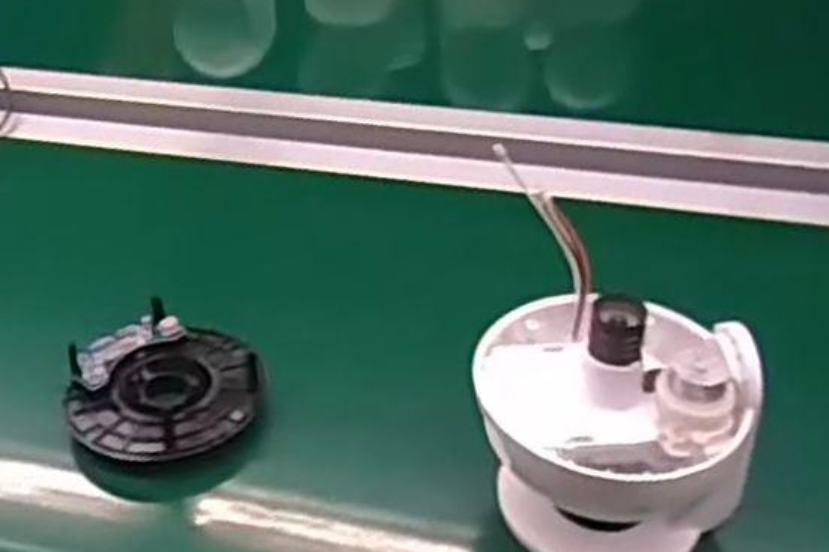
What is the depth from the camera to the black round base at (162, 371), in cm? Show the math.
Opposite edges: (66, 391), (262, 391)
Real size across the view: about 10.3 cm
Apparent size = 262 - 66 = 196 px
Focal length: about 1070 px
Distance = focal length * real size / apparent size = 1070 * 10.3 / 196 = 56.2 cm
